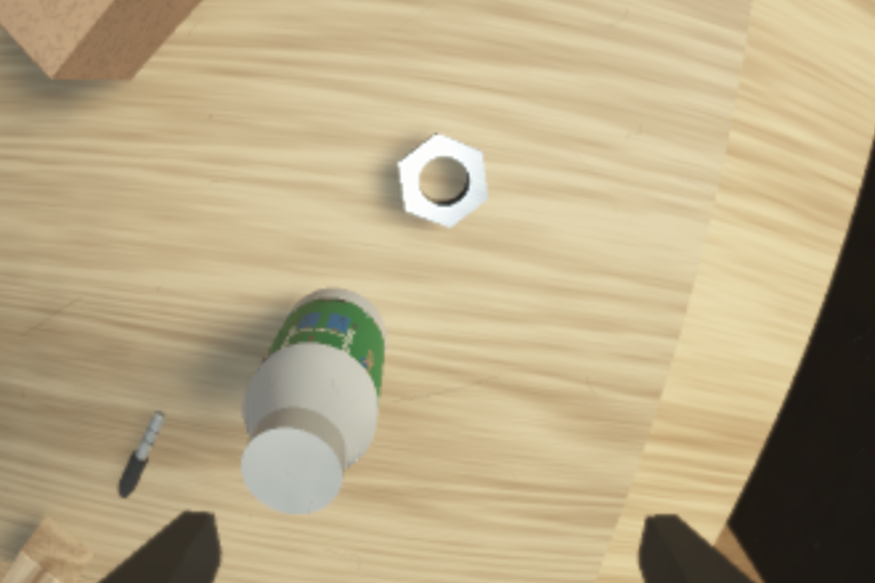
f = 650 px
[request] If the end effector travels 30 centimeters straight along where it's pointed, does it stop short of the plug? Answer yes or no.
[reply] No.
[request] Fingertips to the bottle, what's the distance, in cm? No need to be exact. Answer in a sentence.
[reply] The bottle is 8 centimeters away.
[request] Could you work out how far sideways the hand must move to line up with the block seen at x=49, y=565, in cm? No need to be exact. Reply in plain English.
[reply] 21 centimeters left to line up with the block seen at x=49, y=565.
[request] If I want the fingers aimed exactly at the nut, how do I shift them without going forward, in cm? No need to be exact. Answer in a sentence.
[reply] You'd go 0 centimeters right and 4 centimeters up.
[request] I'm aiming for the plug: left or right from here? Tell me briefly.
[reply] Left, judging by the image.
